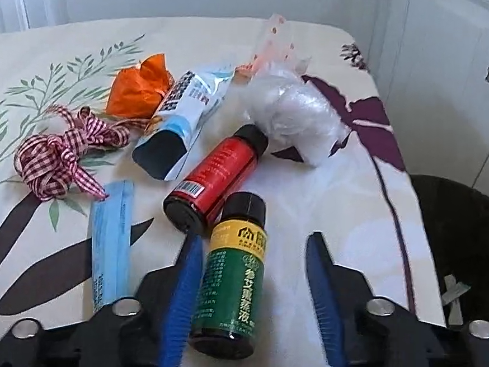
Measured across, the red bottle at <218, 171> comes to 2.0 centimeters.
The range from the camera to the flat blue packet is 13.6 centimeters.
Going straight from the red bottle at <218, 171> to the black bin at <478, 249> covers 46.1 centimeters.
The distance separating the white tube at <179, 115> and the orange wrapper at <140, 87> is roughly 4.8 centimeters.
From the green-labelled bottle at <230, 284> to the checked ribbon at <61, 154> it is 11.6 centimeters.
